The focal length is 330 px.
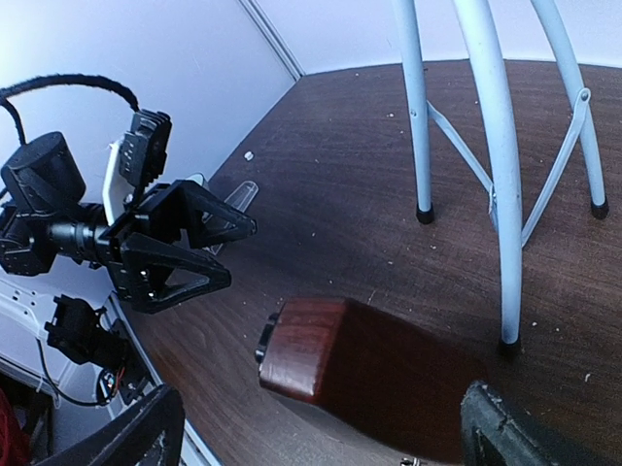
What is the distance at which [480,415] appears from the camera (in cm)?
7.7

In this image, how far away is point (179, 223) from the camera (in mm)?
287

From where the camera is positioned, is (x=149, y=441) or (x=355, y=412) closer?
(x=149, y=441)

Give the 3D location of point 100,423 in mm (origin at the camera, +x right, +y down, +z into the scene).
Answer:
(-363, 325, 407)

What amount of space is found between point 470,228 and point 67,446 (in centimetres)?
76.4

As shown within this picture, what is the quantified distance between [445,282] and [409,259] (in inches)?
1.90

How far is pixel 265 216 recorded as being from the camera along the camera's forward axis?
50.1cm

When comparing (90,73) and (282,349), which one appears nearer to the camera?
(282,349)

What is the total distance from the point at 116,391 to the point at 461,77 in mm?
770

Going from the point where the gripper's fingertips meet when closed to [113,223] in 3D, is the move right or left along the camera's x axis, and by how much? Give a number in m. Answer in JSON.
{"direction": "left", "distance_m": 0.158}

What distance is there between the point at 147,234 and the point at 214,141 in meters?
0.556

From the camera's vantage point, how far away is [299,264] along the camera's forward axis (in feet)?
1.336

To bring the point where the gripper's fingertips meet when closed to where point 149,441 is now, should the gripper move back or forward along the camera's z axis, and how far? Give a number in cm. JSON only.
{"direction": "back", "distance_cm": 2.2}

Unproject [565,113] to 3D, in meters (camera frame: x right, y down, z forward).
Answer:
(0.323, -0.153, 0.323)

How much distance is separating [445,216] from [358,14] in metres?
0.488

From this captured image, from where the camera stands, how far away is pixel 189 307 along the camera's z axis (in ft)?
1.533

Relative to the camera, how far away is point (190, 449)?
0.313 meters

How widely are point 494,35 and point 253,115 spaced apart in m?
0.760

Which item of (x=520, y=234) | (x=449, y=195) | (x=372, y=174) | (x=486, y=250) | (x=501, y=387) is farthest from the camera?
(x=372, y=174)

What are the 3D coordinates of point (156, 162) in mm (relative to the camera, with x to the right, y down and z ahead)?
(-120, -52, 227)

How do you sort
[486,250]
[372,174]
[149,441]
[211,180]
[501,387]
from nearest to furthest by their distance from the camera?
1. [149,441]
2. [501,387]
3. [486,250]
4. [372,174]
5. [211,180]

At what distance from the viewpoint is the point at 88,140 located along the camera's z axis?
1.763ft

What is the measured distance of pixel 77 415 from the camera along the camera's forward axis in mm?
450

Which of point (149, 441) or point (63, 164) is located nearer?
point (149, 441)

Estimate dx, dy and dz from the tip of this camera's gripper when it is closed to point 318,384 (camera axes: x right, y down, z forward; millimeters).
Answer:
(-1, -8, 0)

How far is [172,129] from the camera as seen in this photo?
661mm

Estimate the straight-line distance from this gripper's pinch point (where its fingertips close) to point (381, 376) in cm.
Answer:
2.9
